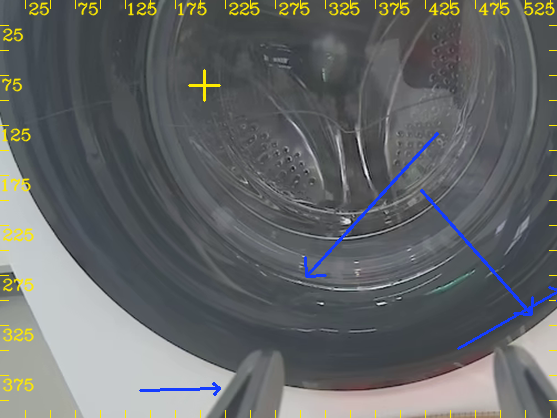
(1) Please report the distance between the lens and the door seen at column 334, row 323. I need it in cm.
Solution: About 45.9 cm
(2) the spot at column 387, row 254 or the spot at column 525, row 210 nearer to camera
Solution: The spot at column 525, row 210
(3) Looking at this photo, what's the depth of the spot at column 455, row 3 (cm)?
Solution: About 40.3 cm
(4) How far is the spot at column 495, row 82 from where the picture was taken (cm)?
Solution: About 41.9 cm
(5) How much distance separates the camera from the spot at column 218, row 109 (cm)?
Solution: About 45.8 cm
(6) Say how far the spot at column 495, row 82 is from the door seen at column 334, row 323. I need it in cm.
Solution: About 23.8 cm
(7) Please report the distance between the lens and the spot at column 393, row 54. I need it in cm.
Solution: About 43.6 cm
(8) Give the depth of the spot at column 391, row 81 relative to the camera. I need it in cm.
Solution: About 44.6 cm
